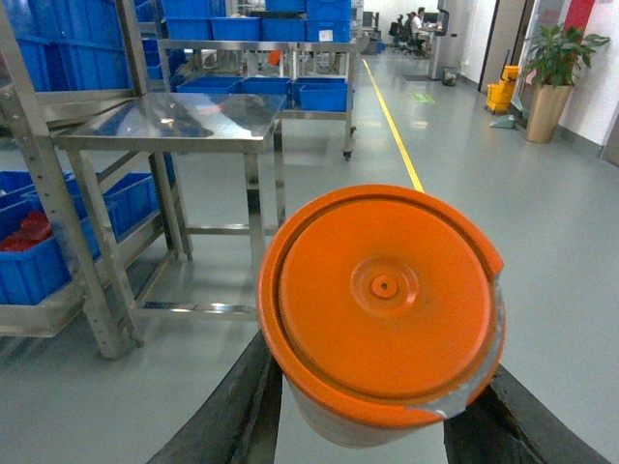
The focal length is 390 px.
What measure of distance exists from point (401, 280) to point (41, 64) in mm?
1415

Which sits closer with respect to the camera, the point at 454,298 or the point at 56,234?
the point at 454,298

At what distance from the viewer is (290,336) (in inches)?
2.54

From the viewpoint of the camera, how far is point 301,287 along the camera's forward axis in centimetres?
6.7

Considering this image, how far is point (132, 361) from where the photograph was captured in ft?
4.464

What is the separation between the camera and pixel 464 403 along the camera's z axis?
0.061m

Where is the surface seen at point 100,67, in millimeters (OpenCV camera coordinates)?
(-738, -599, 1322)

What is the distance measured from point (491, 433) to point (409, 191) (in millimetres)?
45

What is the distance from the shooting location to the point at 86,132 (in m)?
1.026

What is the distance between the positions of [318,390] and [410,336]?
0.057 feet

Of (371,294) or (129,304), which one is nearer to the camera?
(371,294)

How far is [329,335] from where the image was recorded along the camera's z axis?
65mm

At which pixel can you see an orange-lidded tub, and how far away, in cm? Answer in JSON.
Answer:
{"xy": [385, 284], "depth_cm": 6.7}

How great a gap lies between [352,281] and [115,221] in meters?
1.599

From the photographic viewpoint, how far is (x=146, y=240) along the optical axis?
1.662m

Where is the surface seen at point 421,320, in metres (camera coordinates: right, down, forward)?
(0.018, 0.013, 0.065)

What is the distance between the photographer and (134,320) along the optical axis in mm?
1347

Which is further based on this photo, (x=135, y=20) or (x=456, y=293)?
(x=135, y=20)
